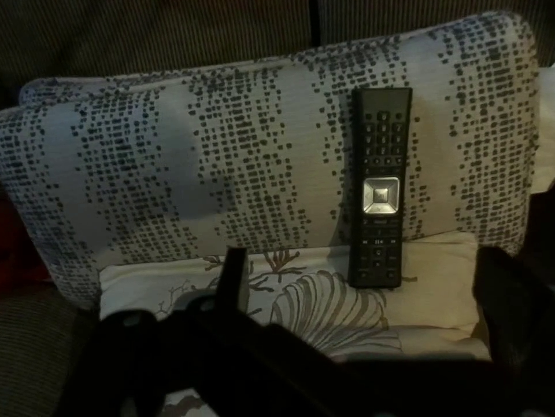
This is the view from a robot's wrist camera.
Q: How far back from the lens is the remote control at 380,168, in inches? Reply in plain English.
A: The remote control at 380,168 is at a depth of 14.9 inches.
Q: What is the true 3D distance from the remote control at 380,168 to the speckled cushion at 258,157, in inches? Reply in plain English.
A: The segment joining the remote control at 380,168 and the speckled cushion at 258,157 has a length of 4.4 inches.
Q: distance from camera to the speckled cushion at 258,157, in inches? Reply in plain English.
A: The speckled cushion at 258,157 has a depth from the camera of 15.7 inches.
Q: What's the distance from my viewpoint to the spot at 341,134, in inches? Reply in plain English.
A: The spot at 341,134 is at a depth of 15.5 inches.
Q: As seen in the photo, which lies farther from the camera: the spot at 136,146 or the spot at 511,286? Reply in plain English.
A: Of the spot at 136,146 and the spot at 511,286, the camera is farther from the spot at 136,146.
Q: how far is the spot at 341,134 from the spot at 136,146 in real life
In inches, please. Reply in plain English.
A: In the real scene, the spot at 136,146 and the spot at 341,134 are separated by 7.7 inches, point to point.
